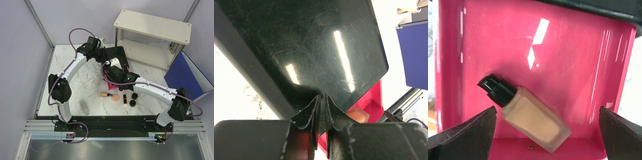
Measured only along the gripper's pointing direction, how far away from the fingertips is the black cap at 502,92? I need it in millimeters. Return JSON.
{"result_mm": 22}

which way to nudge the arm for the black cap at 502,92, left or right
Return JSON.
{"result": "left"}

